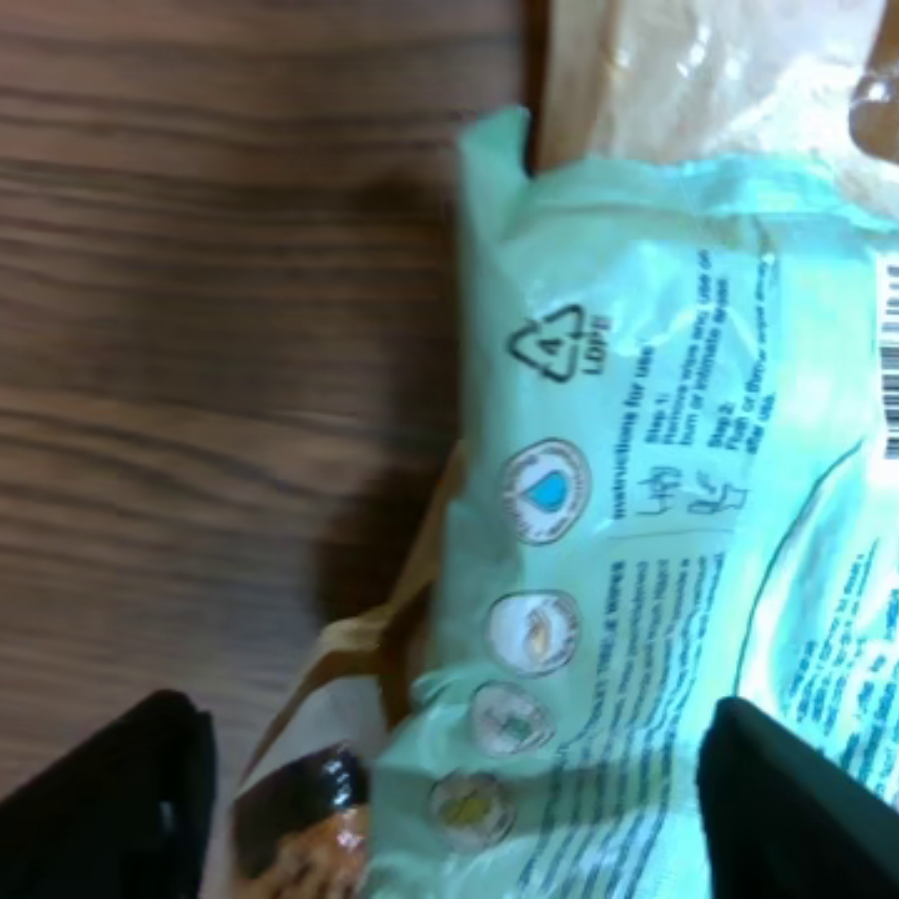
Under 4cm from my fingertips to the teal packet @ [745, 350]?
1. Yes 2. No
2
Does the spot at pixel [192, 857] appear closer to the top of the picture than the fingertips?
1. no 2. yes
1
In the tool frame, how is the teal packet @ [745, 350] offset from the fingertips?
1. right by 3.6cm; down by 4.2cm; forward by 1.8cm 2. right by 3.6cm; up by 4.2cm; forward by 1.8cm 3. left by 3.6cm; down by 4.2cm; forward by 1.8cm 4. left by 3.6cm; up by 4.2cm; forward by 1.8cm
2
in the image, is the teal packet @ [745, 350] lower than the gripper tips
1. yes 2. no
2
